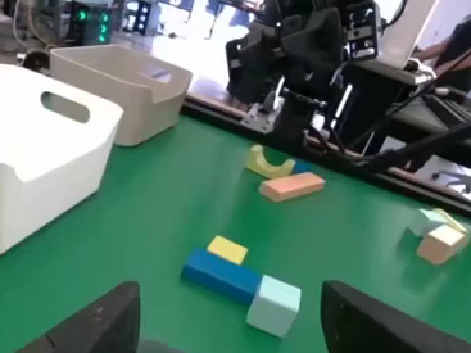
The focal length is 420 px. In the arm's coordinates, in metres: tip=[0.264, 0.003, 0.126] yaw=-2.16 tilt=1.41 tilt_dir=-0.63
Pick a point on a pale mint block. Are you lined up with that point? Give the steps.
Pale mint block: at (275, 304)
Going straight down, the gripper lands: below the image
Gap right in the image ≈ 0.079 m
Gap up in the image ≈ 0.148 m
Image right, in the arm's axes = (cos(yaw), sin(yaw)) = (cos(-2.16), sin(-2.16)) = (-0.556, -0.831)
Image up, in the arm's axes = (-sin(yaw), cos(yaw)) = (0.831, -0.556)
Move = gap right × image right + gap up × image up = 0.079 × (-0.556, -0.831) + 0.148 × (0.831, -0.556) = (0.079, -0.148) m
Target = tip + move = (0.264, 0.003) + (0.079, -0.148) = (0.343, -0.145) m
Distance to move = √(0.079² + (-0.148)²) = 0.168 m
Lined up (within 0.02 m)? 0.168 ≥ 0.02, so no
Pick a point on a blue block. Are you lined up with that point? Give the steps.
Blue block: at (209, 270)
Going straight down, the gripper lands: below the image
Gap right in the image ≈ 0.035 m
Gap up in the image ≈ 0.189 m
Image right, in the arm's axes = (cos(yaw), sin(yaw)) = (cos(-2.16), sin(-2.16)) = (-0.556, -0.831)
Image up, in the arm's axes = (-sin(yaw), cos(yaw)) = (0.831, -0.556)
Move = gap right × image right + gap up × image up = 0.035 × (-0.556, -0.831) + 0.189 × (0.831, -0.556) = (0.138, -0.134) m
Target = tip + move = (0.264, 0.003) + (0.138, -0.134) = (0.402, -0.131) m
Distance to move = √(0.138² + (-0.134)²) = 0.192 m
Lined up (within 0.02 m)? 0.192 ≥ 0.02, so no
